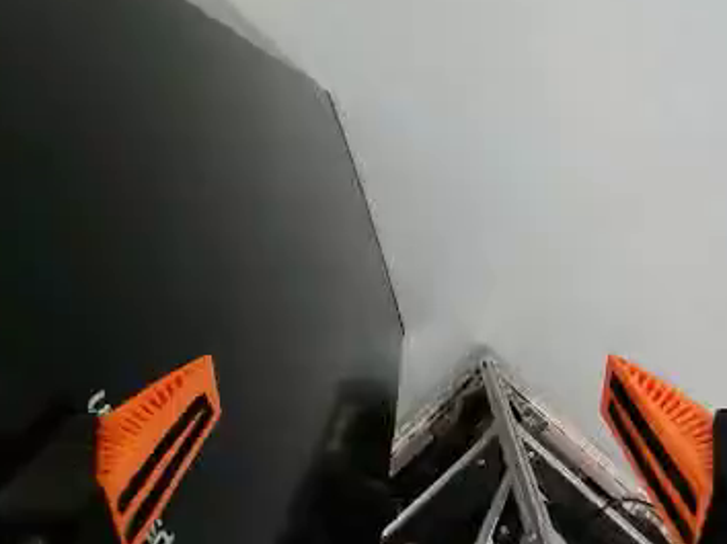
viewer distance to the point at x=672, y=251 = 0.843 m
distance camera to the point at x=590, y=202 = 0.842 m
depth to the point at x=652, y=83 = 0.786 m
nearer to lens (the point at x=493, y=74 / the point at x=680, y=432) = the point at x=680, y=432
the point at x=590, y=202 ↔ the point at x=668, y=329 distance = 0.286 m
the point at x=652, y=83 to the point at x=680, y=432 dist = 0.853 m
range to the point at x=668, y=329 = 0.874 m
